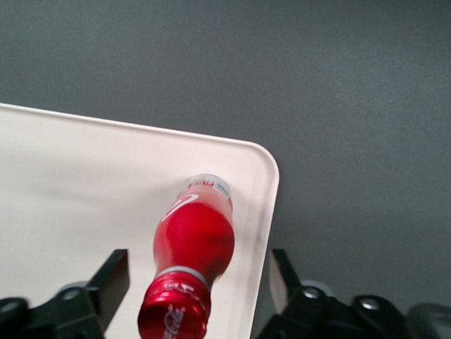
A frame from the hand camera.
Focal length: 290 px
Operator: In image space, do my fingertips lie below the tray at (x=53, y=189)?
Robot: yes
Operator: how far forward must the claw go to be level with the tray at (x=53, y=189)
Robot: 5.6 in
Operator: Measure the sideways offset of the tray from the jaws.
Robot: 6.2 in left
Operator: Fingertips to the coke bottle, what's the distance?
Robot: 0.6 in
